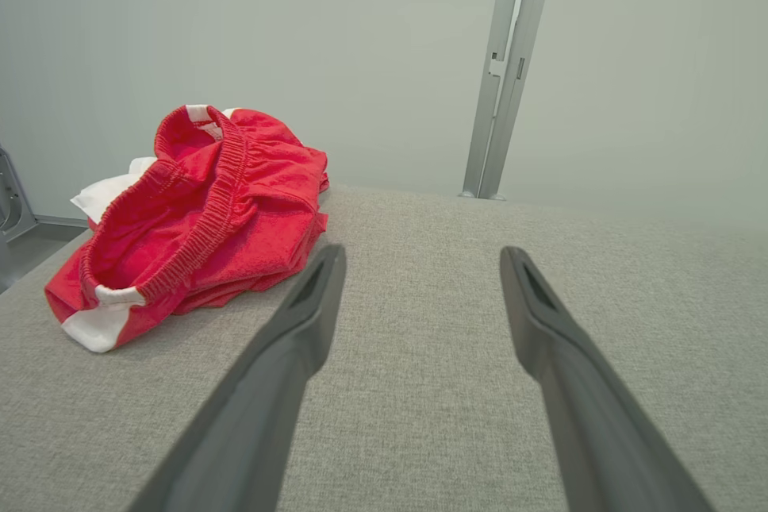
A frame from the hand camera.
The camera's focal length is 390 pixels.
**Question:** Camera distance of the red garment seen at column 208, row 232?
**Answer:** about 0.238 metres

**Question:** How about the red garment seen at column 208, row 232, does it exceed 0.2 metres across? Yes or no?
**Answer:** no

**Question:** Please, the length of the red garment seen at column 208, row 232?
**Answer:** about 0.204 metres

